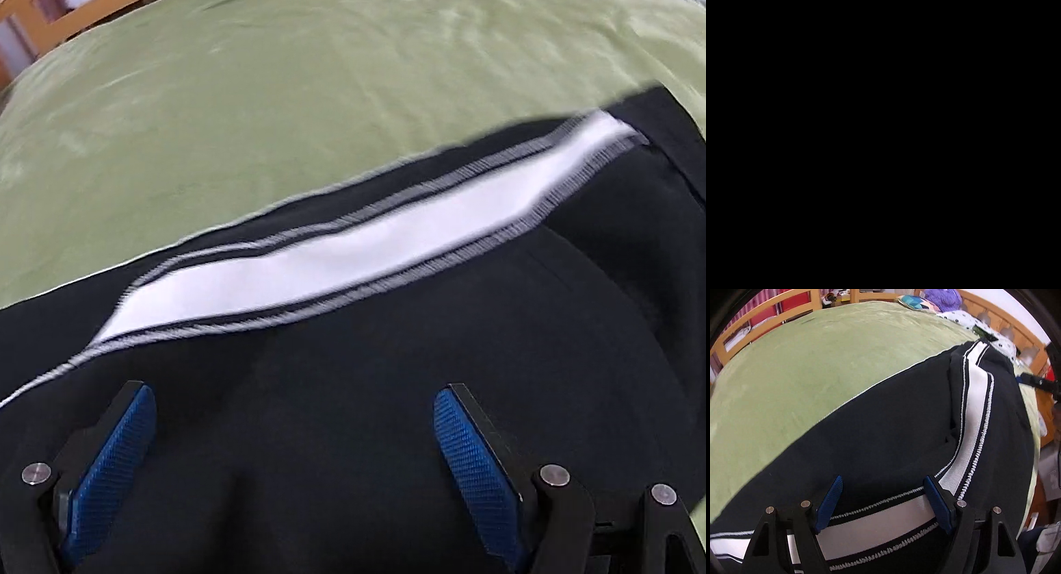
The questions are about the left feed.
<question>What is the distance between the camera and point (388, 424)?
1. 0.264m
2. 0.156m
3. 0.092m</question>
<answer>2. 0.156m</answer>
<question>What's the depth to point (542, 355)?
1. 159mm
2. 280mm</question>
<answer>1. 159mm</answer>
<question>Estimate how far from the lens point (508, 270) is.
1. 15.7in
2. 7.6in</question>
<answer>2. 7.6in</answer>
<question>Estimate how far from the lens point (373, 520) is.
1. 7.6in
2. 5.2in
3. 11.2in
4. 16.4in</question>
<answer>2. 5.2in</answer>
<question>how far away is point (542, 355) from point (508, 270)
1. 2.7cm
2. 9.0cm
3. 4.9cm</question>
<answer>3. 4.9cm</answer>
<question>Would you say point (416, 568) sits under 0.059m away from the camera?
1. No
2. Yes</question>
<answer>1. No</answer>
